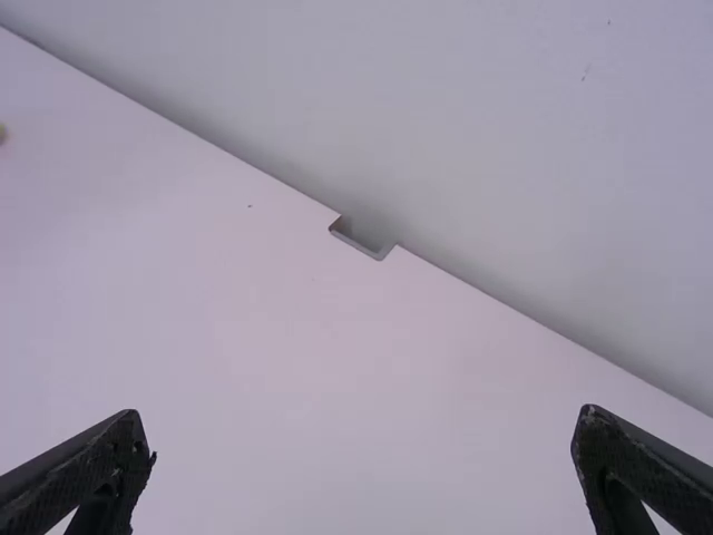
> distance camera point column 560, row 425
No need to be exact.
0.33 meters
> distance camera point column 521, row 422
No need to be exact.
0.33 meters
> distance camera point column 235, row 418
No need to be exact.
0.30 meters
